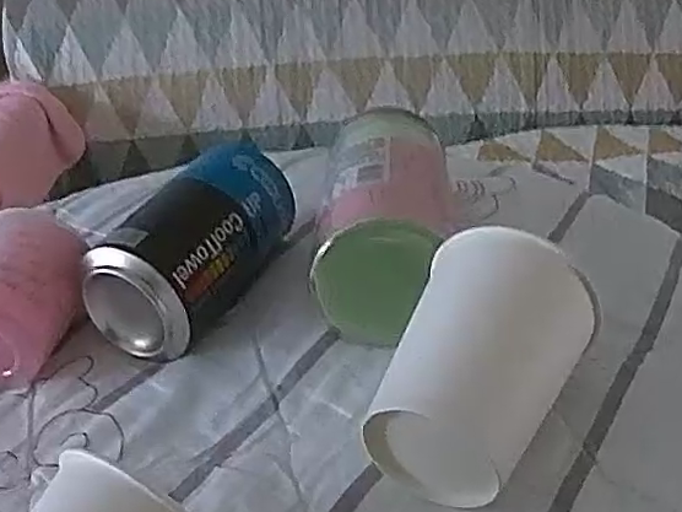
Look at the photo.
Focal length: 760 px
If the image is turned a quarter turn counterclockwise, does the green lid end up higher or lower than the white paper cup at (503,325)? lower
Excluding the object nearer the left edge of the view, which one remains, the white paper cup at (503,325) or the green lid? the white paper cup
